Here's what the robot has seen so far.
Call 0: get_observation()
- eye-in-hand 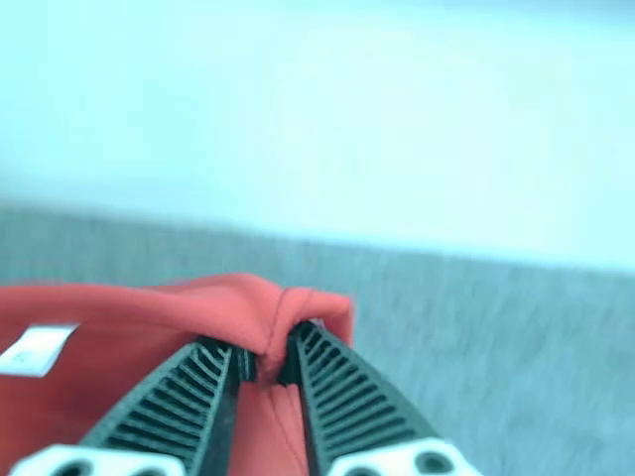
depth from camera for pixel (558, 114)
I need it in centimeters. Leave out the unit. 32.3
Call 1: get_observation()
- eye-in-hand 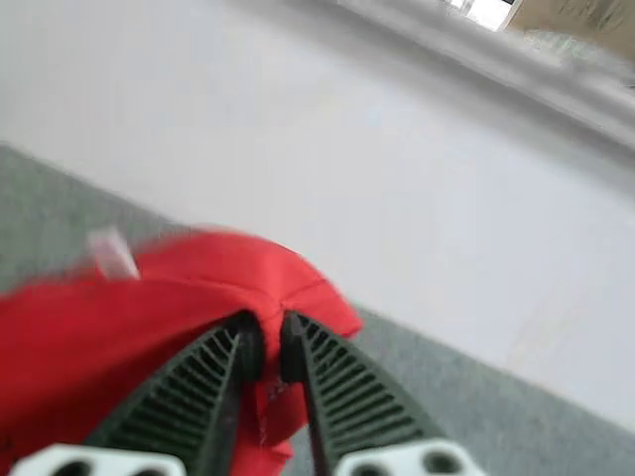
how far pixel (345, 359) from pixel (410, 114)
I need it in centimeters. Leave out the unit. 29.1
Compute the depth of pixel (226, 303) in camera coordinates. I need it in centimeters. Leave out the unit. 13.1
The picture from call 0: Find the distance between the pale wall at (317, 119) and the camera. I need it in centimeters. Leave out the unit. 34.6
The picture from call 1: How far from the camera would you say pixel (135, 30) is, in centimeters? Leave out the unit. 35.8
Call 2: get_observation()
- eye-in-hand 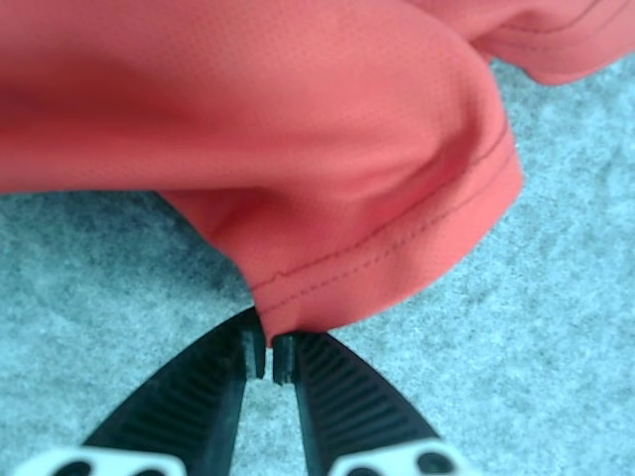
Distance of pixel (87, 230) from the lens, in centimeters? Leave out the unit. 12.5
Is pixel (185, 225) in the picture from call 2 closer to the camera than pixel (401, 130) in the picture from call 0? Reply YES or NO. YES
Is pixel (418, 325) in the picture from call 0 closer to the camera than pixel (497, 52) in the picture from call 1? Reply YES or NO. NO
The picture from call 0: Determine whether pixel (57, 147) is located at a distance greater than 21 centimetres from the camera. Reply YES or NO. YES
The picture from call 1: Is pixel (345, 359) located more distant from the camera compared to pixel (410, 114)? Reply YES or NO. NO
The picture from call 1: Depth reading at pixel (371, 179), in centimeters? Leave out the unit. 38.5
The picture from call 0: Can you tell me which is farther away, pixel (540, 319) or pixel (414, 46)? pixel (540, 319)
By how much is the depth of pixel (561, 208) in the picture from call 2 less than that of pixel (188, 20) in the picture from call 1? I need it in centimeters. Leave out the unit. 21.2
